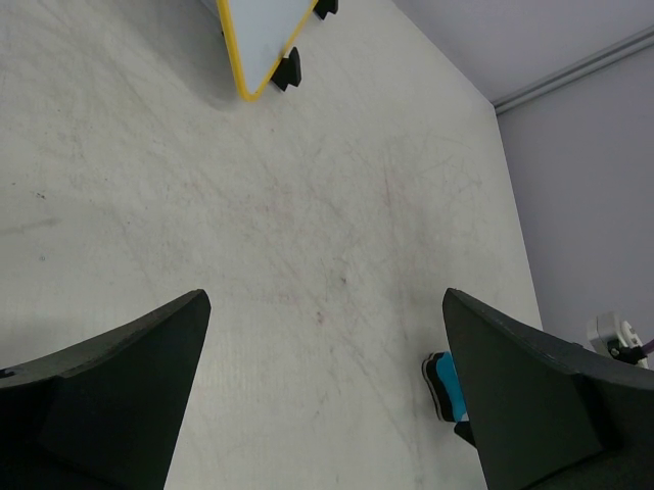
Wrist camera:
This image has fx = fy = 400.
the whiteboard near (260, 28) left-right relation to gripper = left
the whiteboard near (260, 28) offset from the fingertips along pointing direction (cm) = 23.5
